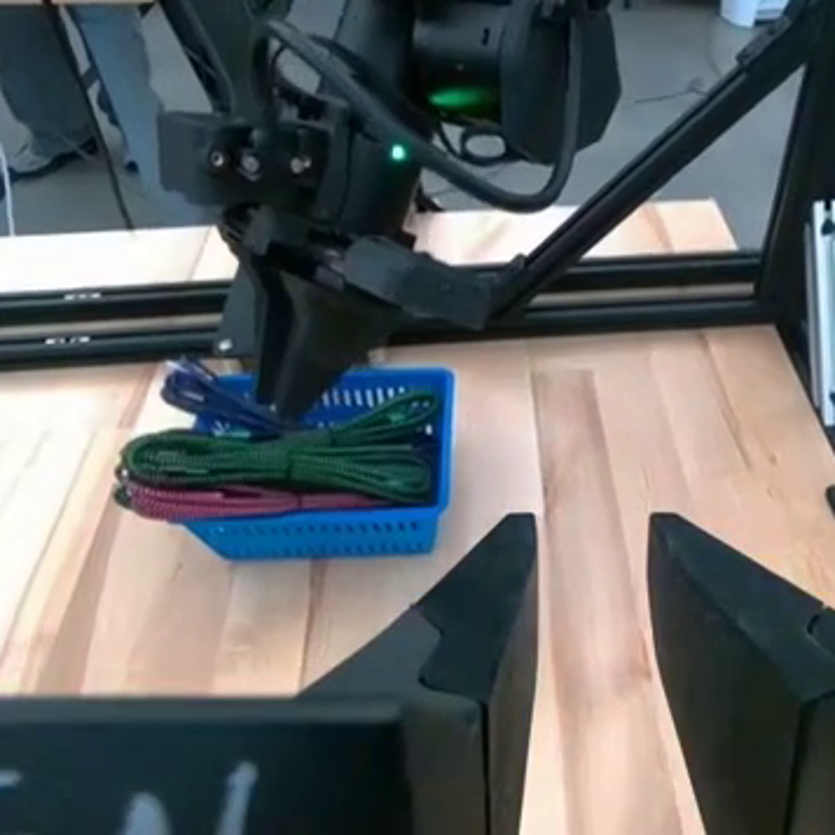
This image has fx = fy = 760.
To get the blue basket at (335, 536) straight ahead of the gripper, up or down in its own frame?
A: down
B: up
A
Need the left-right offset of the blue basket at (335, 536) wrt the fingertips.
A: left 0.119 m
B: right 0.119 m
A
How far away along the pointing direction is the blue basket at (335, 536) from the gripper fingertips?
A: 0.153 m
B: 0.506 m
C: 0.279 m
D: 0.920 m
C
